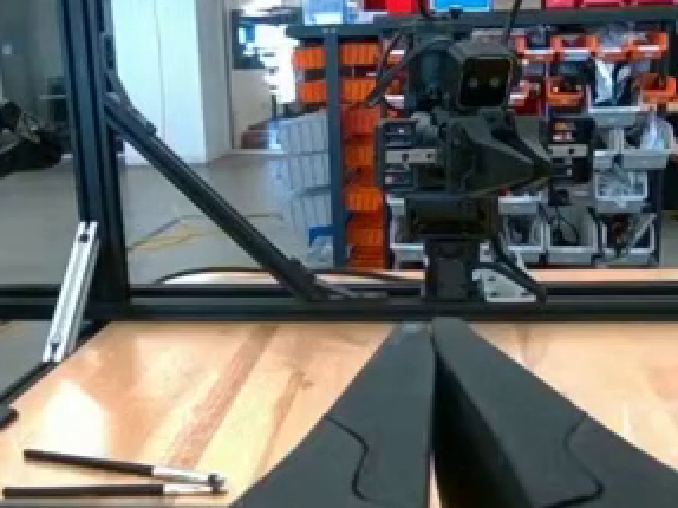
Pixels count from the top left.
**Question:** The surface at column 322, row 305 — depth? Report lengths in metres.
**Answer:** 0.786 metres

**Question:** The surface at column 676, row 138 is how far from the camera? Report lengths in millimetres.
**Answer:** 2314 millimetres

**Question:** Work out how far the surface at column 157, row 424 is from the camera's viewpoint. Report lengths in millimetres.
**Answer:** 583 millimetres

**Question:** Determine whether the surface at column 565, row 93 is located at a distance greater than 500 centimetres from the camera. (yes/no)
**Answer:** No

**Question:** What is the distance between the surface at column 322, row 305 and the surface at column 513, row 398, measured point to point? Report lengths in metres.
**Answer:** 0.709 metres

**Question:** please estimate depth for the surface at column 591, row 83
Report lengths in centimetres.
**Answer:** 217.2 centimetres

